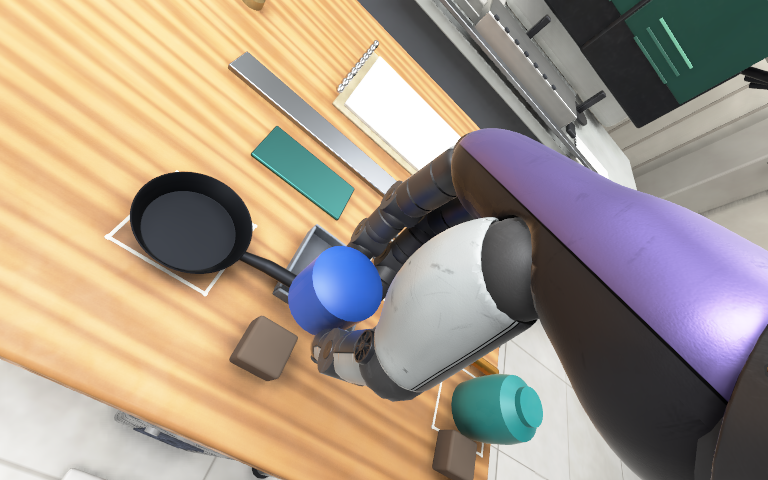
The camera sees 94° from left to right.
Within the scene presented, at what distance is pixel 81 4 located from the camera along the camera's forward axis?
0.50 meters

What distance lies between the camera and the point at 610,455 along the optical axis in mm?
2261

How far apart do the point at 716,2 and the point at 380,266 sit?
1995 millimetres

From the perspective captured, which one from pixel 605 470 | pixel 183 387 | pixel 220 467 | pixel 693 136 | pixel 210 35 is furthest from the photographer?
pixel 693 136

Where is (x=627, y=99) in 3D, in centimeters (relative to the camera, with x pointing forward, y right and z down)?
(176.5, 120.7, -69.7)

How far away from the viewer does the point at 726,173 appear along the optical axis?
245.8cm

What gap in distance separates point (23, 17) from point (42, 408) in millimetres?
865

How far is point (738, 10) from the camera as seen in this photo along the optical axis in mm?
1421

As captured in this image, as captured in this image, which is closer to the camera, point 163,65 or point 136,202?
point 136,202

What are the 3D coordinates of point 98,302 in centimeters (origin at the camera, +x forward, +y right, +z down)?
(38.7, -31.0, 6.8)

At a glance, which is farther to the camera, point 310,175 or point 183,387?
point 310,175

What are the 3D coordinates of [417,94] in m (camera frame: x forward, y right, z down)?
(0.949, 0.089, -0.388)

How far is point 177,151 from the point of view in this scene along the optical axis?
0.51 metres

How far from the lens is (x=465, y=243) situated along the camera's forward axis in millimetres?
131

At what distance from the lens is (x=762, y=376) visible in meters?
0.06

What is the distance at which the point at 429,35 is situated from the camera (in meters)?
1.49

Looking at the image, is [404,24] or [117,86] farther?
[404,24]

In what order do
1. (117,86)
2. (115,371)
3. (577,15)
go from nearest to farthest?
(115,371), (117,86), (577,15)

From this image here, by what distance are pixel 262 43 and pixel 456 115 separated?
0.60 m

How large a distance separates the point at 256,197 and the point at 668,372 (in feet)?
1.82

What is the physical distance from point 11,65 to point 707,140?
385.7 cm

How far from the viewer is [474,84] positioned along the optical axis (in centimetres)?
158.5

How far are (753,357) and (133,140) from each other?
23.38 inches
